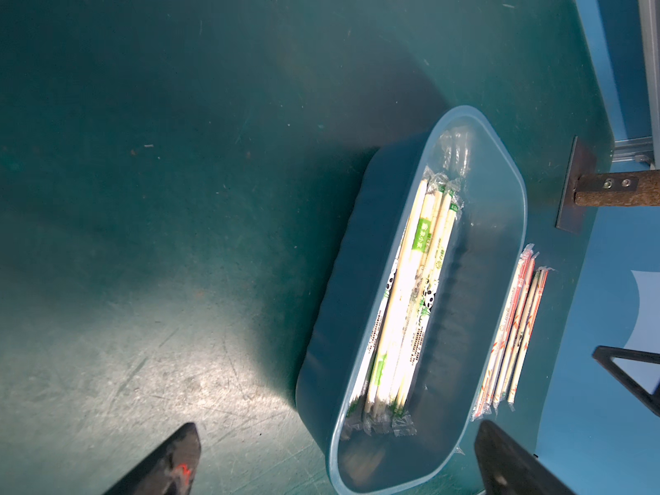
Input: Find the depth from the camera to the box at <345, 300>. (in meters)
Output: 0.173 meters
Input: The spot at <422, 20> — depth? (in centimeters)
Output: 22.2 centimeters
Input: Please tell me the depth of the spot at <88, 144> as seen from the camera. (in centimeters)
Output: 12.4 centimeters
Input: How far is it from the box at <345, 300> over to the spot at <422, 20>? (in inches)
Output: 8.5 inches
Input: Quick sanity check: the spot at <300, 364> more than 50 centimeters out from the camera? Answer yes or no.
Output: No
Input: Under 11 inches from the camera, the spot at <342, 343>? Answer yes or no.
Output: Yes
